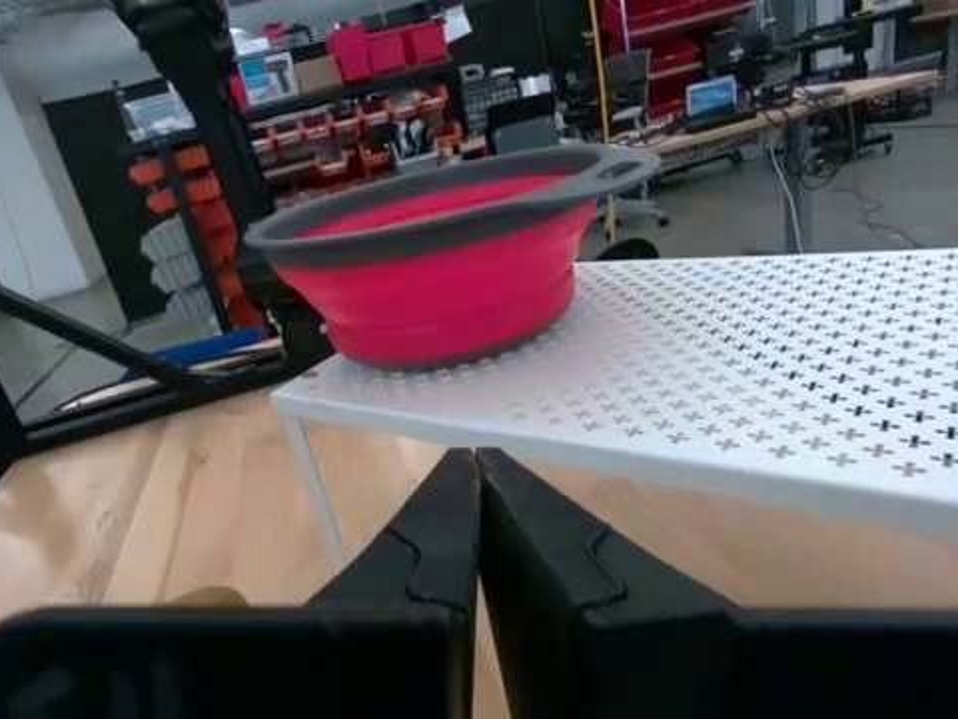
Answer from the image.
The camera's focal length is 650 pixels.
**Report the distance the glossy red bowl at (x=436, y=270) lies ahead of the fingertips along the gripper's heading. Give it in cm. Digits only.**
17.0

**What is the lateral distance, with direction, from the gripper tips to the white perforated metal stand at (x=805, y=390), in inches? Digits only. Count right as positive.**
5.1

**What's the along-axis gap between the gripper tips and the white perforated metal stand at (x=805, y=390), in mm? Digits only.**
113

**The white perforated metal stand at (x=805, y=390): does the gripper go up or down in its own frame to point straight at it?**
down

